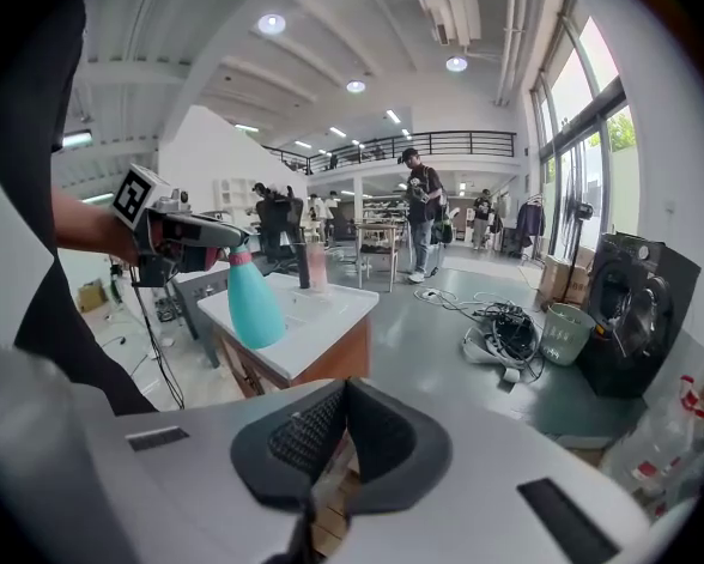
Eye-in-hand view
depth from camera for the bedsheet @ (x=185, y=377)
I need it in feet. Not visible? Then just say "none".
none
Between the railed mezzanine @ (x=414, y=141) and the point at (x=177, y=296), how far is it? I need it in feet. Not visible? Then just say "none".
23.9 ft.
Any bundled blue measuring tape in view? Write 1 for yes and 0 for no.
0
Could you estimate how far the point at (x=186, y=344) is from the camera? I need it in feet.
4.9 ft.
